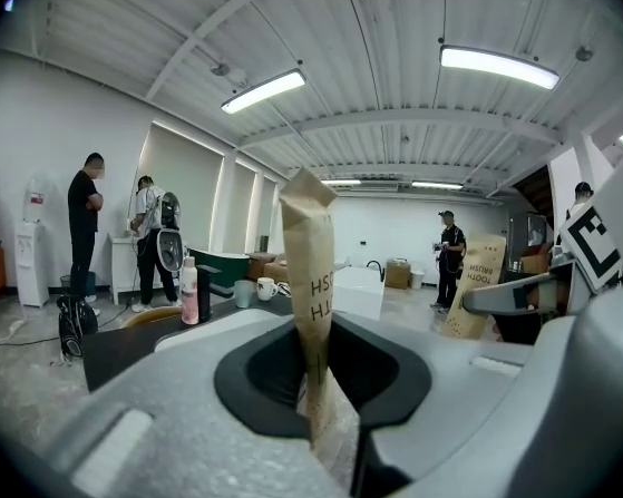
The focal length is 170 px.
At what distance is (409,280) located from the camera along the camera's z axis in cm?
410.7

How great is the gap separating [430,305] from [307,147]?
4069mm

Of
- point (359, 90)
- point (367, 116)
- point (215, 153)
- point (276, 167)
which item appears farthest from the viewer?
point (276, 167)

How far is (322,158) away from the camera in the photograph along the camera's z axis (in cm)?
359.1

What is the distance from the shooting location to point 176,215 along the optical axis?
1629 mm

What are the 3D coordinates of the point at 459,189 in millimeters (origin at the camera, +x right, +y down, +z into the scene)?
(4027, -1524, 3490)

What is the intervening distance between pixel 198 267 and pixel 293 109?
8.577 feet

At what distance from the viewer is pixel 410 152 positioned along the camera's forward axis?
2.684 meters

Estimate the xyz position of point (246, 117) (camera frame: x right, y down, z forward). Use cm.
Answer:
(-110.6, -217.7, 224.4)

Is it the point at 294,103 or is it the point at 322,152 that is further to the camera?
the point at 322,152

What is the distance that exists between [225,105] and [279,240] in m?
3.755

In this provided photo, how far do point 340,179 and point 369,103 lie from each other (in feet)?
7.717

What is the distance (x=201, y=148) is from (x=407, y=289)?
562.2 cm

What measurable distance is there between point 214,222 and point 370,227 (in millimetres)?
4078

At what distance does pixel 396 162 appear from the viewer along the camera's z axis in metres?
3.197

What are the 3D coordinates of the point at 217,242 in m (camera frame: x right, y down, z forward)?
(-1.925, -0.113, 3.233)

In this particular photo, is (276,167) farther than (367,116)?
Yes

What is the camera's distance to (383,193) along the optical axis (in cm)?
438.7

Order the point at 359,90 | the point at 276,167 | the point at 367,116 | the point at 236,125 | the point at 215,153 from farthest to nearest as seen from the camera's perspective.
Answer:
the point at 276,167 > the point at 215,153 > the point at 236,125 > the point at 367,116 > the point at 359,90

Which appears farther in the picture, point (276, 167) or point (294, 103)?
point (276, 167)

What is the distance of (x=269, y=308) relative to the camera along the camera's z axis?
28.15 inches

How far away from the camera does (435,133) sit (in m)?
1.950

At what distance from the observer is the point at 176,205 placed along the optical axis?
5.328 ft
